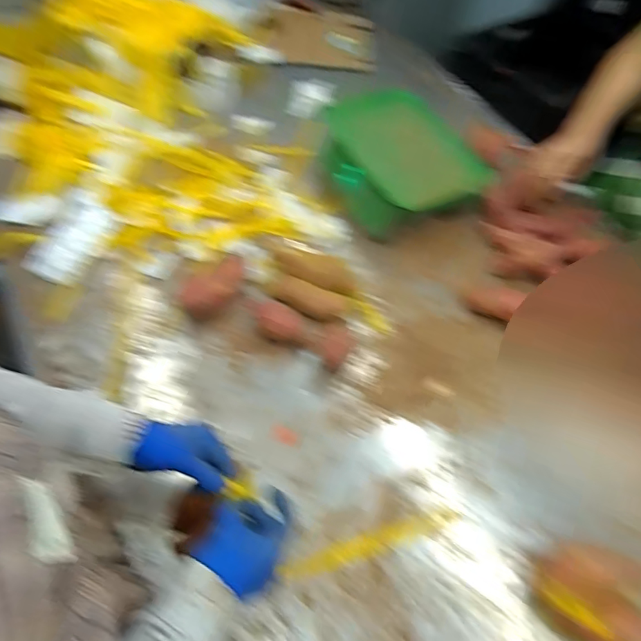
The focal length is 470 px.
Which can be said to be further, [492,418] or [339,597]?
[492,418]

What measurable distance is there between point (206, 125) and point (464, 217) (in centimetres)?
55.8

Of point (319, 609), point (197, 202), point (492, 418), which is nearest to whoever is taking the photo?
point (319, 609)

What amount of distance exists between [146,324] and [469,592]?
572mm

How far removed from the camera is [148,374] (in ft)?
2.202

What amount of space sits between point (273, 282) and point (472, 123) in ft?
2.015

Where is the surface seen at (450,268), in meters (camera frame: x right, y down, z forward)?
(0.228, -0.092, 0.815)

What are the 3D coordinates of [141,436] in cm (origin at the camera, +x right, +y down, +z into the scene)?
(-18.1, 11.8, 47.2)

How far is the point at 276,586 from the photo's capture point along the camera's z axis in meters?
0.550

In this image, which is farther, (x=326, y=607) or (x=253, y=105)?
(x=253, y=105)

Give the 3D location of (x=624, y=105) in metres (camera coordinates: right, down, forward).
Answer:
(0.524, -0.370, 0.803)

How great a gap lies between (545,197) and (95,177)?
0.845 meters

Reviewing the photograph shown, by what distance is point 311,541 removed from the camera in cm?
57.8

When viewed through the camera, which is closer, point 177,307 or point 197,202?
point 177,307

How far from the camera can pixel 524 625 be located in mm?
551

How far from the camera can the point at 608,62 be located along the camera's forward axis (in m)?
0.772

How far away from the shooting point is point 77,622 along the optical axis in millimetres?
307

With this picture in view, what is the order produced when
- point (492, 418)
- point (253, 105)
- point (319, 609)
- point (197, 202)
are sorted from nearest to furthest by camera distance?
point (319, 609) → point (492, 418) → point (197, 202) → point (253, 105)

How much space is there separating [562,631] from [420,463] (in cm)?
24.2

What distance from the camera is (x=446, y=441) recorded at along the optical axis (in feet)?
2.163

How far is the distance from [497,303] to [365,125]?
0.438 m

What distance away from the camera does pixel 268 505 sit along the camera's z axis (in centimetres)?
49.7

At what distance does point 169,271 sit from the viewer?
0.757m
